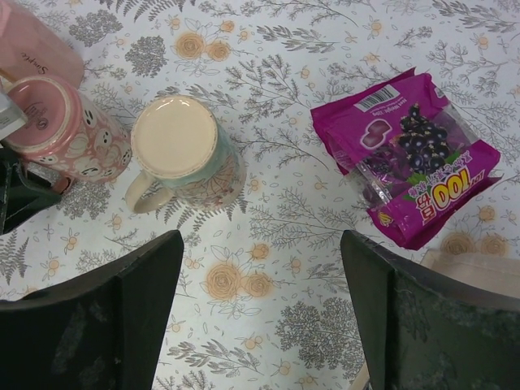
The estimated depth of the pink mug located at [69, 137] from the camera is 29.5 centimeters.
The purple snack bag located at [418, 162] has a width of 16.2 centimeters.
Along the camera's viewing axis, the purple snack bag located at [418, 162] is 31.5 centimeters out.
